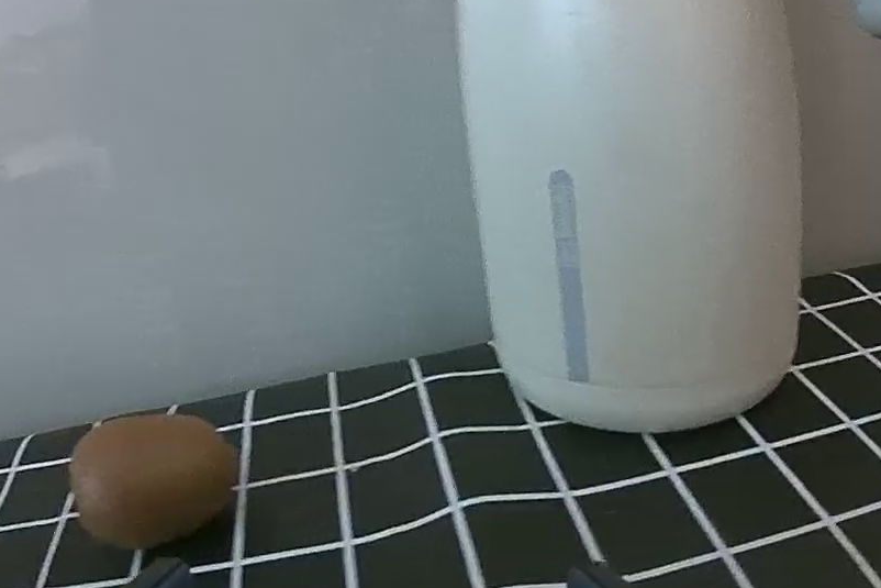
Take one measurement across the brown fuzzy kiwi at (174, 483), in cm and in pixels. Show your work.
True span ≈ 6.0 cm
Endpoints: (69, 483), (236, 483)
Span in pixels = 236 - 69 = 167 px
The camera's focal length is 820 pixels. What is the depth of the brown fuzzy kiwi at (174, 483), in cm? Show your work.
Distance = focal length * true span / span in pixels = 820 * 6.0 / 167 = 29.5 cm
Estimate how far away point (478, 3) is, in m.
0.262
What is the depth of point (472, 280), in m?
0.395
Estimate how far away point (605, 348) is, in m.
0.280
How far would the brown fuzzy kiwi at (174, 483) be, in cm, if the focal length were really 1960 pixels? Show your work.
Distance = focal length * true span / span in pixels = 1960 * 6.0 / 167 = 70.4 cm
